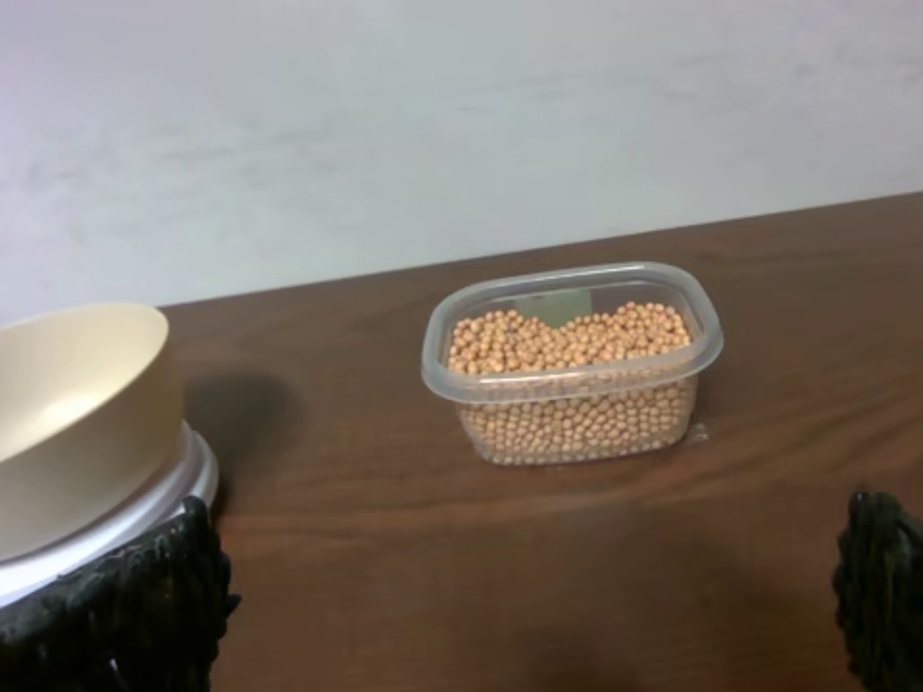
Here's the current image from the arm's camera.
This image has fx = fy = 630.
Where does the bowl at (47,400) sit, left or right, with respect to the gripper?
Left.

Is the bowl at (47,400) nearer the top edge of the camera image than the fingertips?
Yes.

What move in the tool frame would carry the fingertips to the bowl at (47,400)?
Left 0.292 m / down 0.118 m / forward 0.255 m.

